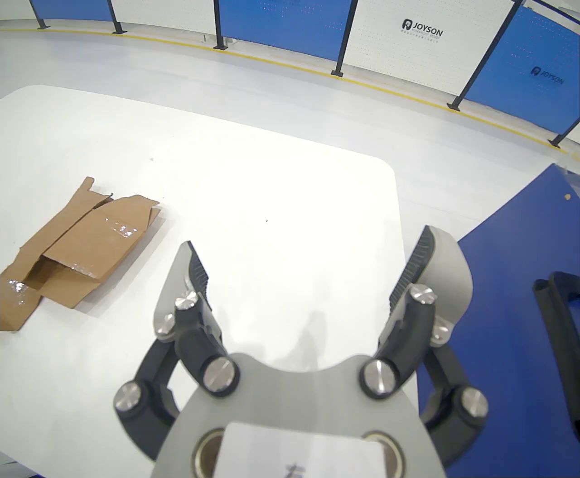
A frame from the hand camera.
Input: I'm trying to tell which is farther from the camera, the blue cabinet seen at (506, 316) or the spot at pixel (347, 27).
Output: the spot at pixel (347, 27)
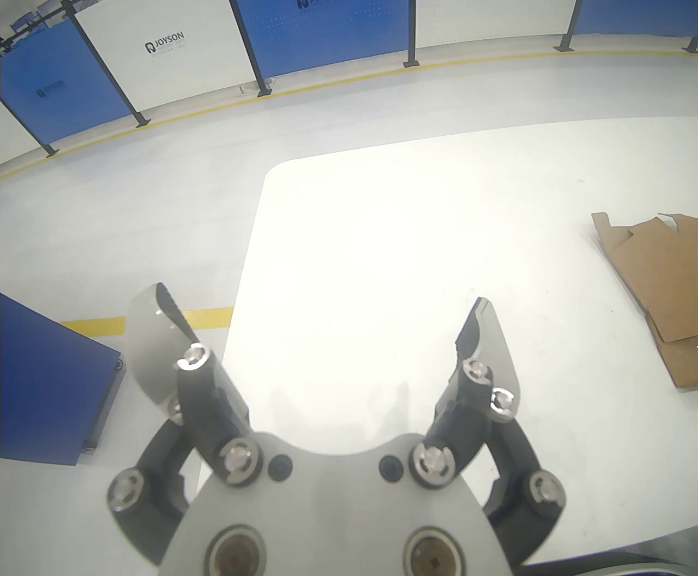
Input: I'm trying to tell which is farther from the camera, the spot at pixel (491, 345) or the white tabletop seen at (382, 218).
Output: the white tabletop seen at (382, 218)
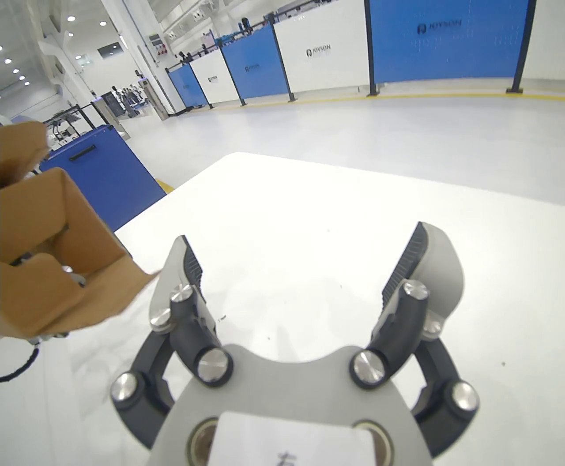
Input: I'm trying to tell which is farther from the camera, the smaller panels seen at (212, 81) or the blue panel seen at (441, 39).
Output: the smaller panels
